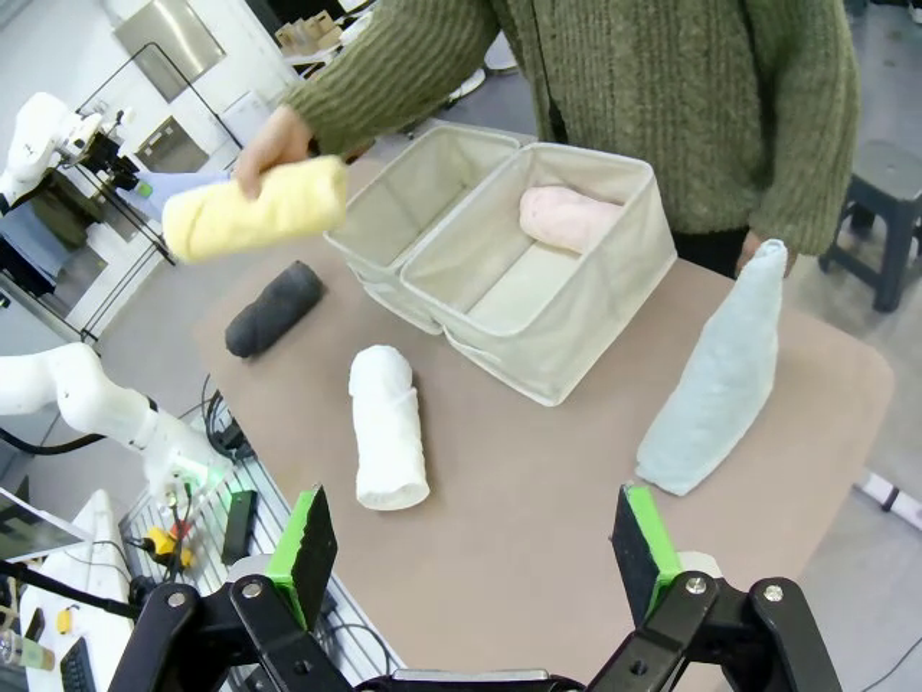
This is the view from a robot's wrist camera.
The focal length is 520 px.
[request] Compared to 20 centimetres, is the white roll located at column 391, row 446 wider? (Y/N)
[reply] N
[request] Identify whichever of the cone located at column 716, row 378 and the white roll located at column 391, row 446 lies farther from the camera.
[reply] the white roll
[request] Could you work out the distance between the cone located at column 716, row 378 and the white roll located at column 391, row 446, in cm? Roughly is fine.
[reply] 36 centimetres
